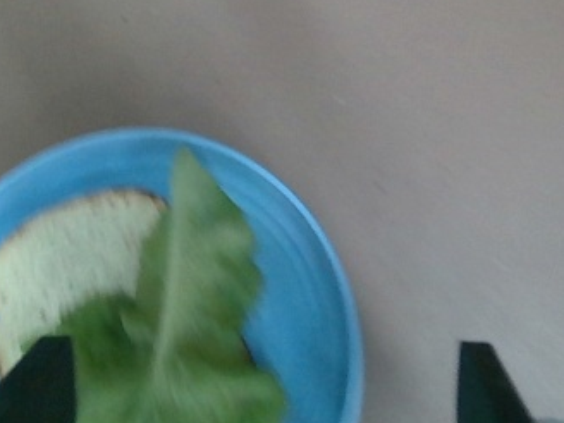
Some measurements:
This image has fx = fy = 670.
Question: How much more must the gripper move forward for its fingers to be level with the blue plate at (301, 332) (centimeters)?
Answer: about 12.1 centimetres

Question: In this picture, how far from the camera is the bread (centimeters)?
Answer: about 29.3 centimetres

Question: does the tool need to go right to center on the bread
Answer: no

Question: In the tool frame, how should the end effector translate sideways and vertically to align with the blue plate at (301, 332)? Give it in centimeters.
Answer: 0.6 centimetres right, 4.9 centimetres down

